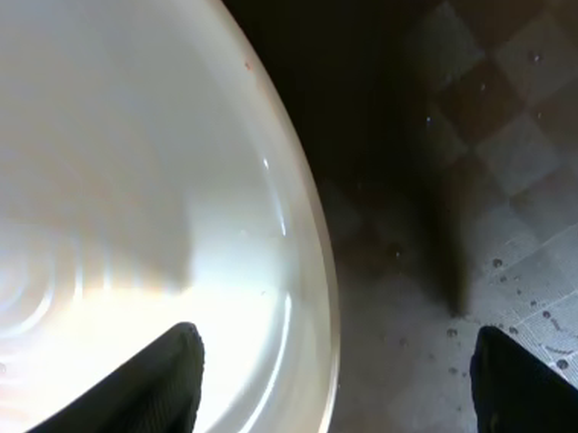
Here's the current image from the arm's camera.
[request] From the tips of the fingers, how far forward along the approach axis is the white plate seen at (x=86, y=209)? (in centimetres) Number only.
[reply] 2.4
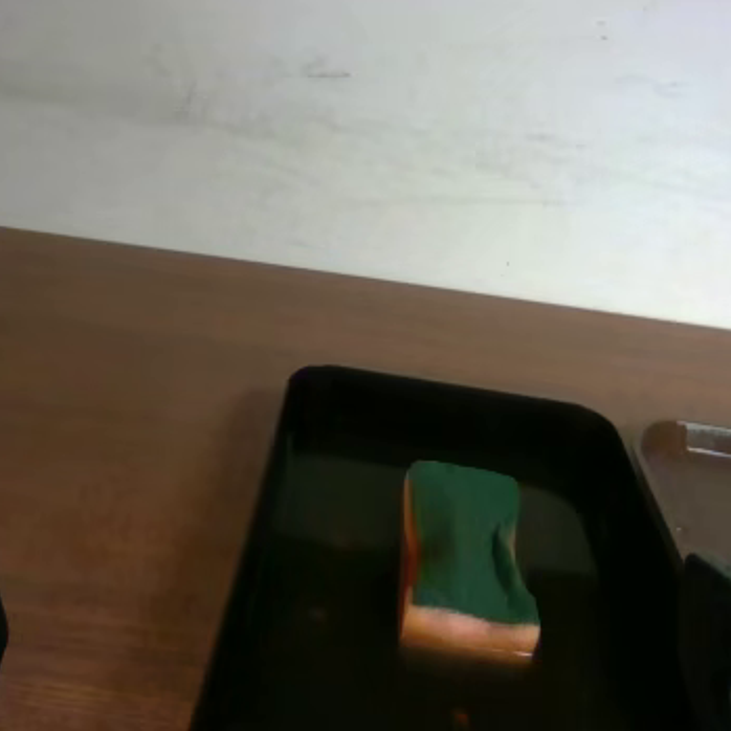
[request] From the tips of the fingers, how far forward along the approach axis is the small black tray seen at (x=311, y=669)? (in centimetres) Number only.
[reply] 12.0
